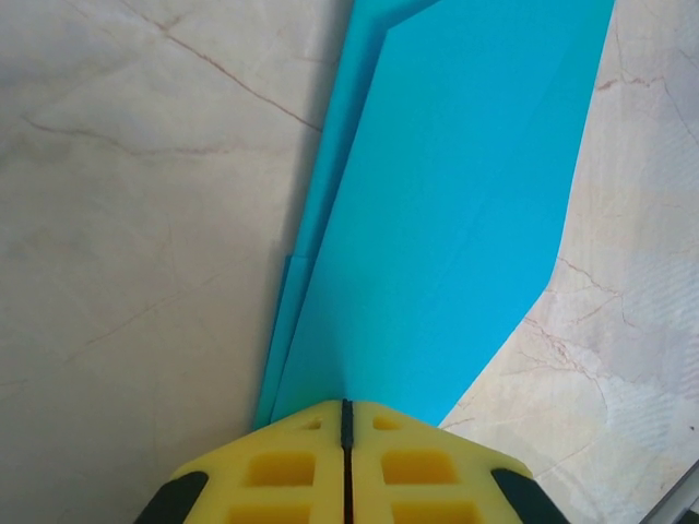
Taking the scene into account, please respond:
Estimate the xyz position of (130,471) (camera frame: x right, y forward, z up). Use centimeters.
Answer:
(-3.5, 6.9, -3.4)

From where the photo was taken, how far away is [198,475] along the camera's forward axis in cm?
6.2

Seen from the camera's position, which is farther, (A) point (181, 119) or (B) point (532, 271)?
(B) point (532, 271)

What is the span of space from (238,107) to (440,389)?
84 millimetres

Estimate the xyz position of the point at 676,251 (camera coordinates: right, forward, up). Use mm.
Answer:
(167, 213, 6)

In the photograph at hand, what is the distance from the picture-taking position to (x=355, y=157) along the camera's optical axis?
0.080 metres

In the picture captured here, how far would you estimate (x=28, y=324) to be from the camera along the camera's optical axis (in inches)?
2.24

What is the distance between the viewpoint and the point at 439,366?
109 millimetres

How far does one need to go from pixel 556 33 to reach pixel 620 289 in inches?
4.58

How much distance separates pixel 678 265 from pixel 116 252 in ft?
0.855

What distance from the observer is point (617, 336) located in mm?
187

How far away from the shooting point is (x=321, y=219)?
3.15 inches

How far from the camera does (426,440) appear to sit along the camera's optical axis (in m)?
0.071

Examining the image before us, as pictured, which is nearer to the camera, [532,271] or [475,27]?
[475,27]

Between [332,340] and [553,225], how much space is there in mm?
85

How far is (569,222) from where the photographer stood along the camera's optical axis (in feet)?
0.462

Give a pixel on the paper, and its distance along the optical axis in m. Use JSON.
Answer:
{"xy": [460, 219], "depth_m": 0.102}

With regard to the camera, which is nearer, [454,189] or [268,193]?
[268,193]
